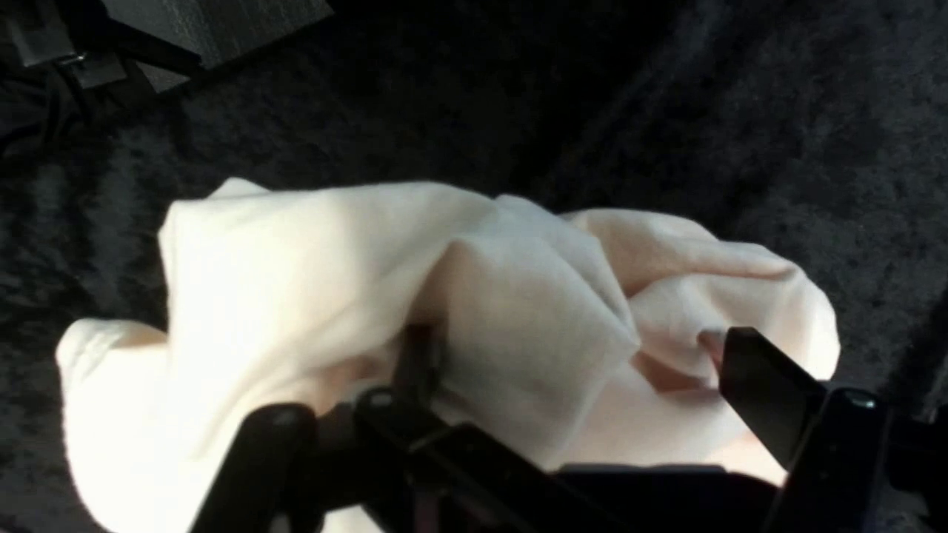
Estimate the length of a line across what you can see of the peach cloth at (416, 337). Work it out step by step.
Physical span ≈ 25.2 cm
Edge pixels: (58, 367), (828, 303)
Span in the image = √((828 - 58)² + (367 - 303)²) = 773 px
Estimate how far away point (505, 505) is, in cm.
7.9
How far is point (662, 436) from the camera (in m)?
0.158
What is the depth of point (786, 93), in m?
0.193
